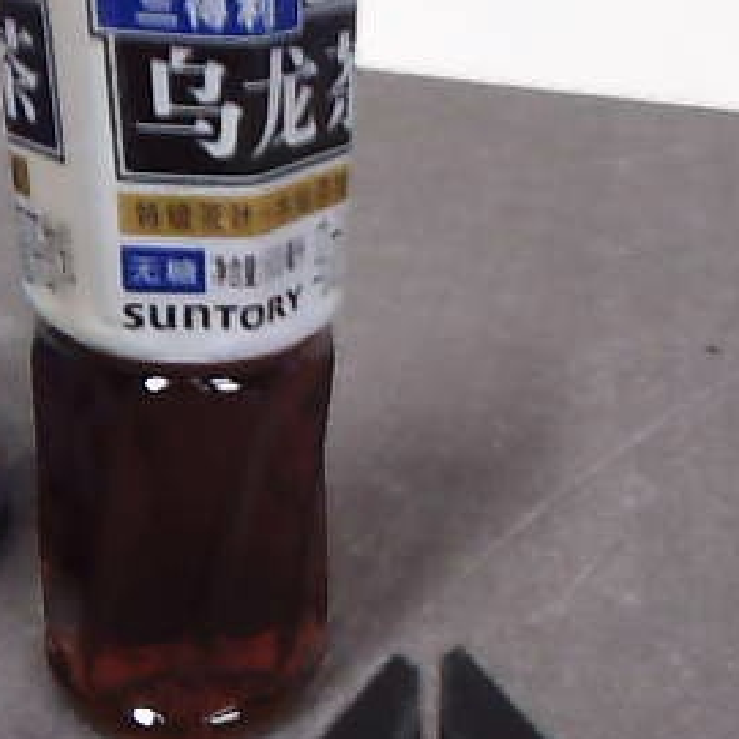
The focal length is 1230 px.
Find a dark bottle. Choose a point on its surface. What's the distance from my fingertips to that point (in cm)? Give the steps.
Where the fingertips would meet: pixel (432, 695), depth ≈ 12.3 cm
Dark bottle: pixel (186, 265), depth ≈ 20.2 cm
Forward = object depth - fingertip depth = 20.2 - 12.3 = 7.9 cm
Right of the fingertips ≈ -4.0 cm
Down from the fingertips ≈ -5.2 cm
Straight-line distance = sqrt(forward^2 + right^2 + down^2) = sqrt(7.9^2 + (-4.0)^2 + (-5.2)^2) = 10.3 cm
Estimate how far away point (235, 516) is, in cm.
23.6
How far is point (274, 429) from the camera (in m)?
0.23
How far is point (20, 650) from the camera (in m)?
0.29
